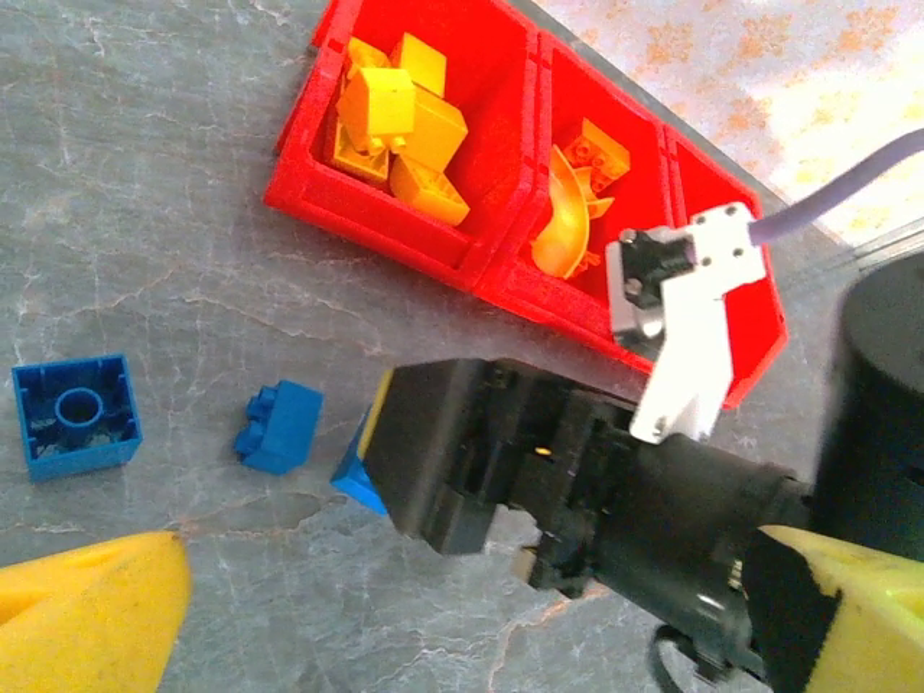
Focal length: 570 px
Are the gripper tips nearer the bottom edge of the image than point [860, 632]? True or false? False.
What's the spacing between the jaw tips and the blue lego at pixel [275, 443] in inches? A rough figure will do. Distance is 6 inches.
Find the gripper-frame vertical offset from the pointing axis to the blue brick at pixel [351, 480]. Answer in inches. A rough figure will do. Move the gripper 4 inches down.
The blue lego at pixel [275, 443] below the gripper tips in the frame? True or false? False.
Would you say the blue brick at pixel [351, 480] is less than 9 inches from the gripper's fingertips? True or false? True
